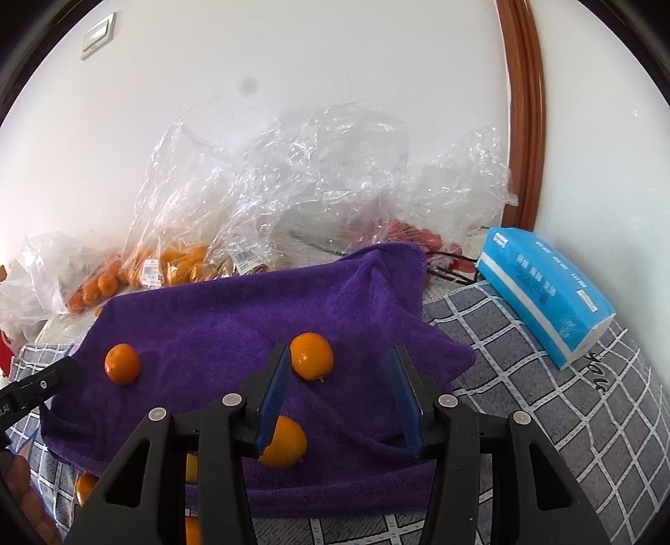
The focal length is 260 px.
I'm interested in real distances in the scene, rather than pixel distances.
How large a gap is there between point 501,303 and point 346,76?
36.8 cm

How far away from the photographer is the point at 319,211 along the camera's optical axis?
0.856 feet

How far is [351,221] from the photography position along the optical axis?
0.891ft

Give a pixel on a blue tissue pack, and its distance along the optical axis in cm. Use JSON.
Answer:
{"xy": [545, 294], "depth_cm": 17.4}

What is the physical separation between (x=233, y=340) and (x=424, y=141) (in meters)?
0.396

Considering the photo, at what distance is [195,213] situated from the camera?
11.87 inches

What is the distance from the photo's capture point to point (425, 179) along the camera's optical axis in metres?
0.348

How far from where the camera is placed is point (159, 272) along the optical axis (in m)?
0.283

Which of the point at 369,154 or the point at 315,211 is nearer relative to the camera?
the point at 369,154

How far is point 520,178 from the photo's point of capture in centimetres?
37.9

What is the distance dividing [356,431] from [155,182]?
367mm

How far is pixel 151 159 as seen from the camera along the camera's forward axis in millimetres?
238

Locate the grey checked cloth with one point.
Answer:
(565, 419)

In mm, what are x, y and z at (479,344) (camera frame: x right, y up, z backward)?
(121, -52, -198)

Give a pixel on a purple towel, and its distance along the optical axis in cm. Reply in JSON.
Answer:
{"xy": [233, 317], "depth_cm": 23.9}

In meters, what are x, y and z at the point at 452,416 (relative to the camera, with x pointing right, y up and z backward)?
(0.033, -0.039, -0.064)

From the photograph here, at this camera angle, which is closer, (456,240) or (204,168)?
(204,168)

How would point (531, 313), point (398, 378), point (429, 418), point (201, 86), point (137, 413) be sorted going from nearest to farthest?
point (429, 418) < point (398, 378) < point (137, 413) < point (531, 313) < point (201, 86)

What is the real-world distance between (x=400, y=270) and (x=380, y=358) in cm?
10.2

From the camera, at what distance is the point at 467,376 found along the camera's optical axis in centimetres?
17.8
